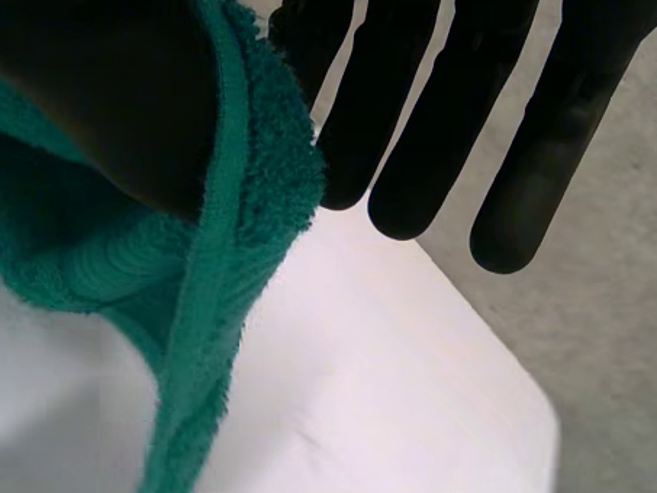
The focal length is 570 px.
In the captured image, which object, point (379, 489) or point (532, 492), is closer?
point (379, 489)

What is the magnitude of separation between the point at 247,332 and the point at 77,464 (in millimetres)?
158

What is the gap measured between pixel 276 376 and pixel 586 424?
0.493 meters

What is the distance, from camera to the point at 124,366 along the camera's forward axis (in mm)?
328

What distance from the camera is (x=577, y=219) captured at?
64.9 centimetres

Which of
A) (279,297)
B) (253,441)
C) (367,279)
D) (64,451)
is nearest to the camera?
(64,451)

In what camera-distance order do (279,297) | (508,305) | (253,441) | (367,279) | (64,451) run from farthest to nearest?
(508,305) > (367,279) > (279,297) > (253,441) > (64,451)

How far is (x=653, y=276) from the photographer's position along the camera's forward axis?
2.075 ft

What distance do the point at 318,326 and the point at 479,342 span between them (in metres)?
0.280

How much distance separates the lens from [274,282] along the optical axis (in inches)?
18.62

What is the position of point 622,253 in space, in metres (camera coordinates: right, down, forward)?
(0.330, 0.007, 0.639)

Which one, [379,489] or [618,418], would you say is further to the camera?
[618,418]

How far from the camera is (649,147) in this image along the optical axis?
599 mm

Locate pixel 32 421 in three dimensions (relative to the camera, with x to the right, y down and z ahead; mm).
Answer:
(-144, 85, 274)

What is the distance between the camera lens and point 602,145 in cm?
61.7

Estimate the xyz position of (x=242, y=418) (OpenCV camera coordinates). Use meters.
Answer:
(-0.055, 0.110, 0.362)

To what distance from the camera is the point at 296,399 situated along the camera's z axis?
0.405m

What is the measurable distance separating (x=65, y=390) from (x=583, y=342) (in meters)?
0.594

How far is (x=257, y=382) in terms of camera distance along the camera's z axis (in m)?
0.389

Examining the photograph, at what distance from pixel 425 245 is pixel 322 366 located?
328 millimetres

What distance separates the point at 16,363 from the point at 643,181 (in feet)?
1.986

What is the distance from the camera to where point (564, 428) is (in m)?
0.727

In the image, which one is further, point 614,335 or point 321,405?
point 614,335
